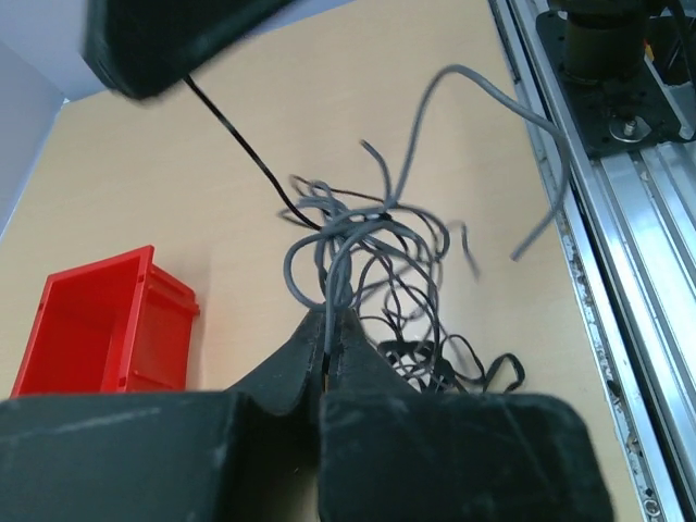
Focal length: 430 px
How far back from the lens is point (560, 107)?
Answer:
38.9 centimetres.
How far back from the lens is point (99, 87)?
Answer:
73.3 centimetres.
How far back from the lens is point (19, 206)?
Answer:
62.6 centimetres.
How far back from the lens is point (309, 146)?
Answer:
48.1 centimetres.
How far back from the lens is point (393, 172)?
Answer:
42.4 centimetres.
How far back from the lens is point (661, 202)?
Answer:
32.4 centimetres.
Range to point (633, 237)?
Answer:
32.0 centimetres.
